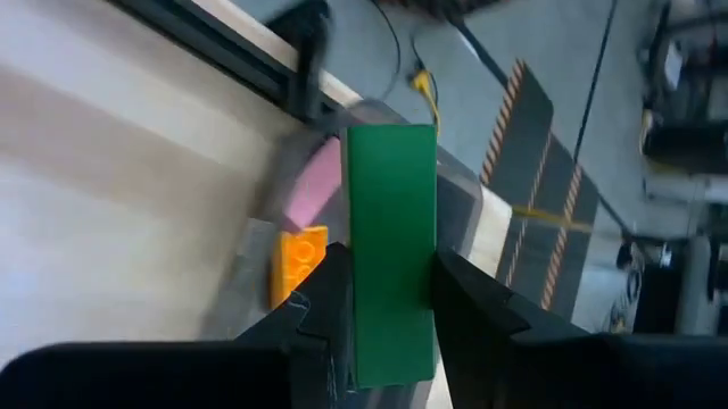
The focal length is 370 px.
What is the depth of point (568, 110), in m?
2.33
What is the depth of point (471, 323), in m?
0.07
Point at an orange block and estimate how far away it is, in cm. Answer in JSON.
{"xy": [299, 255], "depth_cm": 24.4}
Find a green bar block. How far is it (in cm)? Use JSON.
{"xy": [390, 149], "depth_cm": 9.5}
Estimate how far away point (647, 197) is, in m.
3.45
